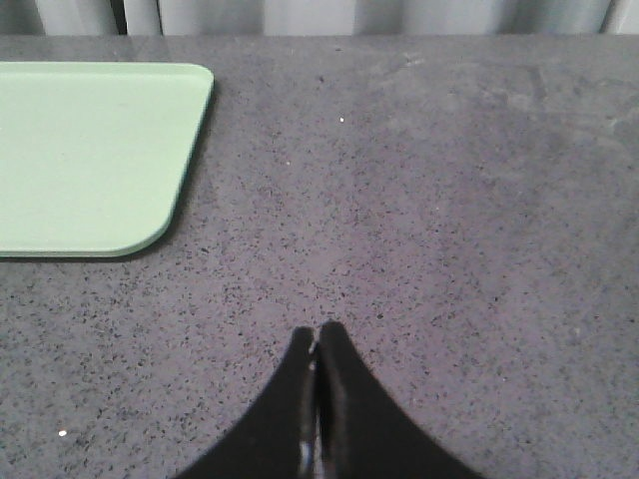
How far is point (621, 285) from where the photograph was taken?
31.0 cm

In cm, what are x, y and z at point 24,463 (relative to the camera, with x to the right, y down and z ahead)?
(-13.7, 11.1, 23.2)

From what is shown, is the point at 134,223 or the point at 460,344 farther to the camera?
the point at 134,223

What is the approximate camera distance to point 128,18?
58.2cm

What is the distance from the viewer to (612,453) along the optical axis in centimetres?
23.6

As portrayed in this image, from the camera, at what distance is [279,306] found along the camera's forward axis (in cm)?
29.7

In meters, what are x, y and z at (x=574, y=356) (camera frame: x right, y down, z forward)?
(0.143, 0.071, 0.274)

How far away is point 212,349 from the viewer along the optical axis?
276mm

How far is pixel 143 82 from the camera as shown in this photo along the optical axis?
493 millimetres

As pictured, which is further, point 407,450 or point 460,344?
point 460,344

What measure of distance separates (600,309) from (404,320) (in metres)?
0.118

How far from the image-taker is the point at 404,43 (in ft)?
1.865

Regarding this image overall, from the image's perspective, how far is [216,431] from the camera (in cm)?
24.3

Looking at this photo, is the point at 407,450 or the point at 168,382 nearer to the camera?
the point at 407,450

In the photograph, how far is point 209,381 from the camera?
0.860 ft

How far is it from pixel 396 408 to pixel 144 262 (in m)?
0.275

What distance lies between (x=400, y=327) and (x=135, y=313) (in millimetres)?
157

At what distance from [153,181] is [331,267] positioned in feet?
0.530

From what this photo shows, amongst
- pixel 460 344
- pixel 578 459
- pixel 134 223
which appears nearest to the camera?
pixel 578 459

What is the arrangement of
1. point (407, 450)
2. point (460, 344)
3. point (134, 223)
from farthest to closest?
point (134, 223)
point (460, 344)
point (407, 450)

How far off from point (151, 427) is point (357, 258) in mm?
157

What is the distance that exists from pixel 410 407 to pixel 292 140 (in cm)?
25.2

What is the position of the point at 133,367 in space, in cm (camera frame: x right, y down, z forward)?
(-9.9, 7.6, 26.8)
